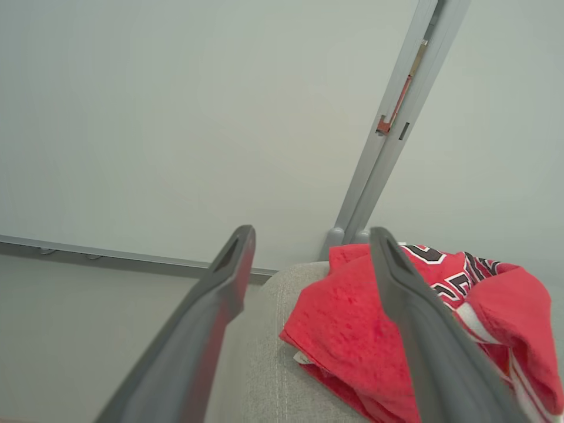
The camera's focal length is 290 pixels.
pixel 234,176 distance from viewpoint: 583 millimeters
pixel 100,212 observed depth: 615 millimeters
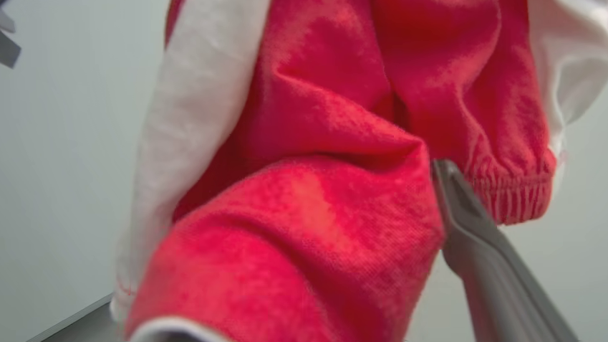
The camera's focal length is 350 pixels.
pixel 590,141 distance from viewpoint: 458 millimeters
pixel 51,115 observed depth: 531 millimeters
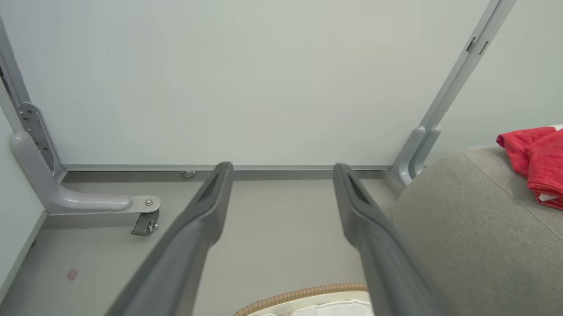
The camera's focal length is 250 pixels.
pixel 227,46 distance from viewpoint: 484 millimeters
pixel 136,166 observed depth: 608 millimeters
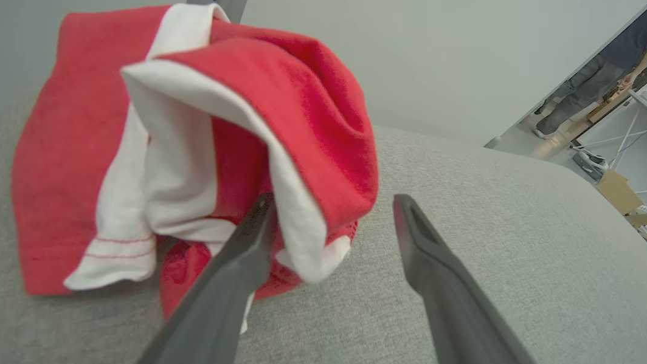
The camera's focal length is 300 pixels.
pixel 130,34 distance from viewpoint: 129 millimeters
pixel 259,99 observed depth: 74 millimeters
